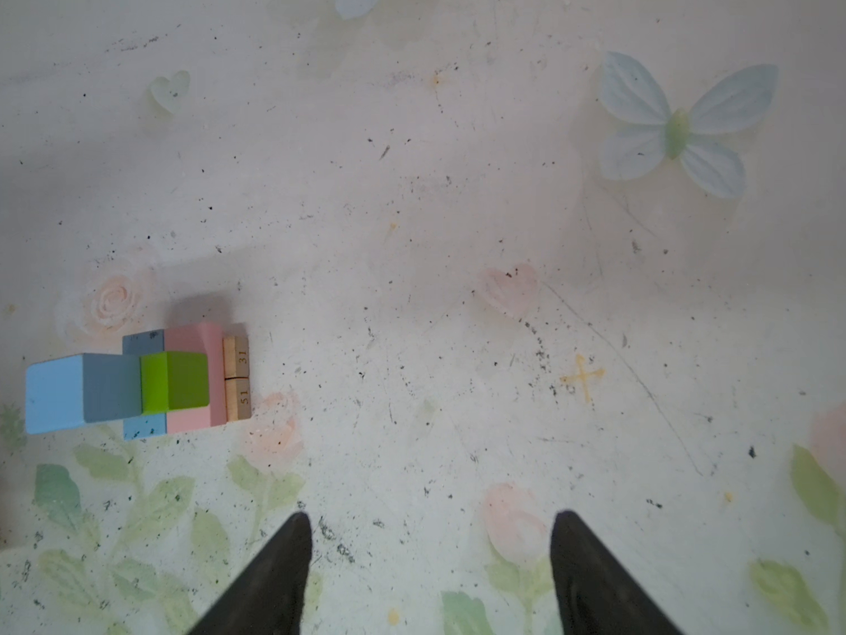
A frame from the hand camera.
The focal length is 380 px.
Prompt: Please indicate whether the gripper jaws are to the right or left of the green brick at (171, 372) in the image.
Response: Right.

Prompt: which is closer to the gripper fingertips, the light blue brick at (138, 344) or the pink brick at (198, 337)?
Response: The pink brick.

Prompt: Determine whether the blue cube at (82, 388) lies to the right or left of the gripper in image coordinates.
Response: Left.

